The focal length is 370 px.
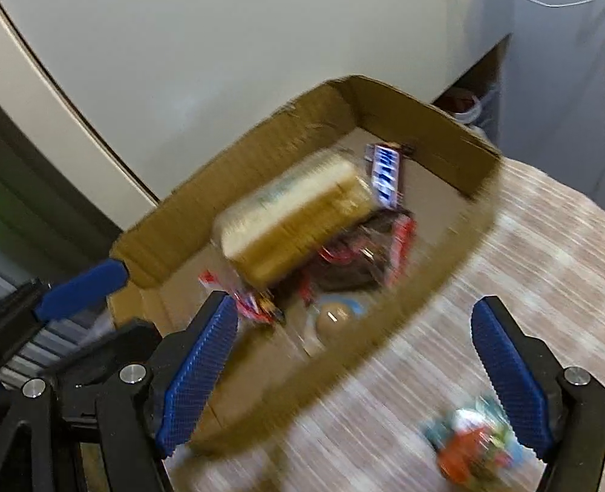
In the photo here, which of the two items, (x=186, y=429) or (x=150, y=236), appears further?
(x=150, y=236)

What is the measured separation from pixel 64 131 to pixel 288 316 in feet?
0.712

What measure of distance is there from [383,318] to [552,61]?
0.606 metres

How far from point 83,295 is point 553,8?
27.38 inches

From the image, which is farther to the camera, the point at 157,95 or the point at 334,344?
the point at 157,95

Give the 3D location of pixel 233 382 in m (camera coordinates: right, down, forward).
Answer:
(-0.050, 0.096, 0.248)

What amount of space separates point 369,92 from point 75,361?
272mm

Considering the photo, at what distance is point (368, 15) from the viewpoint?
0.339 meters

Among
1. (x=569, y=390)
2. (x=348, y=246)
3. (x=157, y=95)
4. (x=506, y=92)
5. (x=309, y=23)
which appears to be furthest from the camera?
(x=506, y=92)

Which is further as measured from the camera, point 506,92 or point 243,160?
point 506,92

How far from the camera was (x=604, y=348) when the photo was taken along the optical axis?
16.7cm

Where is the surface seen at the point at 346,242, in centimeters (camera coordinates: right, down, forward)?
(2.7, -0.2, 22.8)

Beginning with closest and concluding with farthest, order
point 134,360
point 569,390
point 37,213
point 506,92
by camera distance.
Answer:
1. point 569,390
2. point 134,360
3. point 37,213
4. point 506,92

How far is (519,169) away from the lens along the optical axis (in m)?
0.247

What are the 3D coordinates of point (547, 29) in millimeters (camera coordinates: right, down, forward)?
(408, -359, 449)

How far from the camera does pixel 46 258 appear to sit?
412 mm

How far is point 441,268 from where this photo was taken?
8.31 inches

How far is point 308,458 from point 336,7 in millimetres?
383

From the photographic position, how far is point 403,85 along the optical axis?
0.438 m

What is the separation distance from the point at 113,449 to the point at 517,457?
7.66 inches

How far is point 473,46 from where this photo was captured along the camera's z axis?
1.570 feet

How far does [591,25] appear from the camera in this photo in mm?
369

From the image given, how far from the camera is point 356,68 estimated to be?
37.6cm
